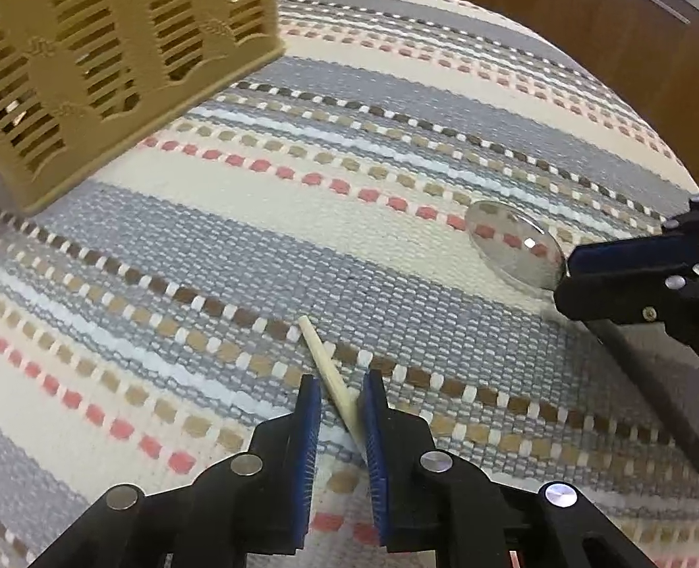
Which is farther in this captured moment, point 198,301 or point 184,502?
point 198,301

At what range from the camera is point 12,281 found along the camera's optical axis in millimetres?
142

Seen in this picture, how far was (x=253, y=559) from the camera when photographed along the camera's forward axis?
10.4 centimetres

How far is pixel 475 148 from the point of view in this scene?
18.8 centimetres

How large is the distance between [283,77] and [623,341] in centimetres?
22.0

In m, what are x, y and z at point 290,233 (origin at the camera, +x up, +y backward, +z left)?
(0.020, -0.159, 0.023)

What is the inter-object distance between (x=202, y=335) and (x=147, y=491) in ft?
0.195

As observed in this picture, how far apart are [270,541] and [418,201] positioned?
0.465 feet

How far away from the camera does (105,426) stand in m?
0.119

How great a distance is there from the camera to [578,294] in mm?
132

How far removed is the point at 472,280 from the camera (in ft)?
0.502

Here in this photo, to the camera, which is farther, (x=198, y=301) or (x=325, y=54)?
(x=325, y=54)

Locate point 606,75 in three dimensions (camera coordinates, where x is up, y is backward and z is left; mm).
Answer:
(458, -674, -566)

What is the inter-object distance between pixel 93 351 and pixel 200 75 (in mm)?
149

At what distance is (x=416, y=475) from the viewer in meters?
0.073

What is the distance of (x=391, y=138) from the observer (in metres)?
0.187

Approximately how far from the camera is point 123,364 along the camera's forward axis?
131 millimetres

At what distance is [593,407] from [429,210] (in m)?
0.105

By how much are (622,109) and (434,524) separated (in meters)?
0.296

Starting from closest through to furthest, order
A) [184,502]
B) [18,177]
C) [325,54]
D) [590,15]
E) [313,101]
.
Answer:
[184,502] → [18,177] → [313,101] → [325,54] → [590,15]

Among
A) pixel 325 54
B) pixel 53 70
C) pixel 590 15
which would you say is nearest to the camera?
pixel 53 70

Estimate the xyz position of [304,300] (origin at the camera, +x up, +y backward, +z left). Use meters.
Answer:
(-0.006, -0.146, 0.016)

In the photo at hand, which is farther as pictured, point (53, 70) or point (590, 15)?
point (590, 15)
